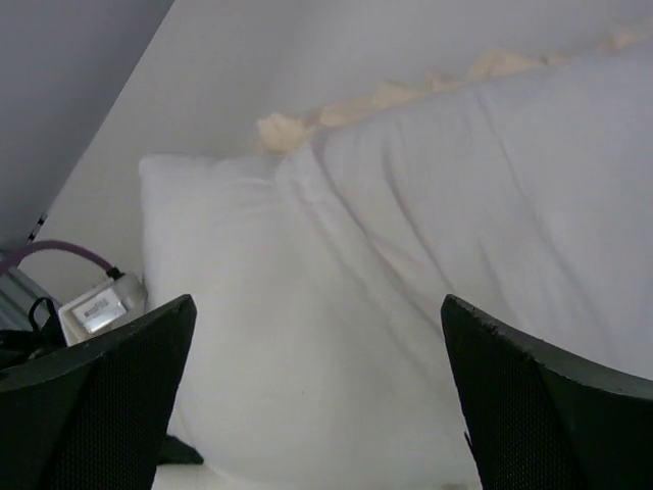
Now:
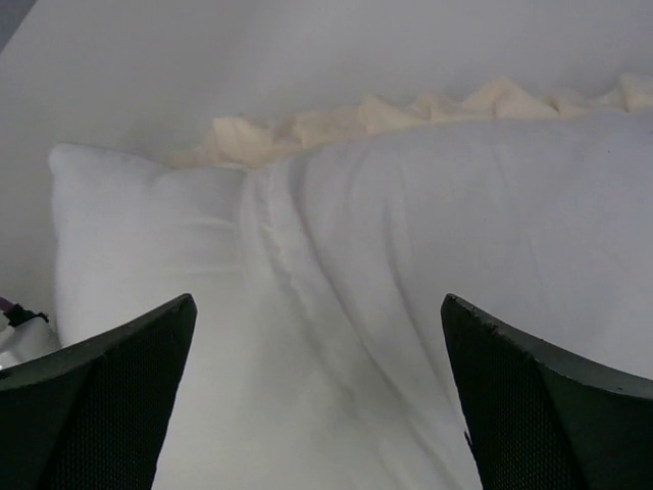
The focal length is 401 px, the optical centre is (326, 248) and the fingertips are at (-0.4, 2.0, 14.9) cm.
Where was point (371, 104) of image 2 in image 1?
[384, 88]
